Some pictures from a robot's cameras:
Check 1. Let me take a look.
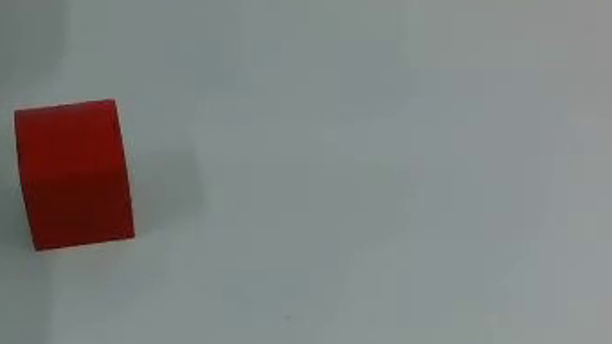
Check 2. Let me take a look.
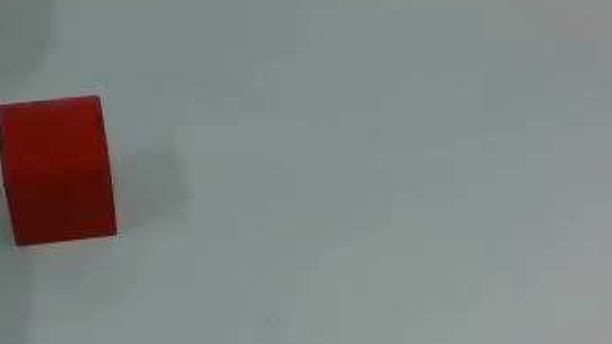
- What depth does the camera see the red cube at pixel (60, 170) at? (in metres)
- The range from the camera to the red cube at pixel (60, 170) is 0.491 m.
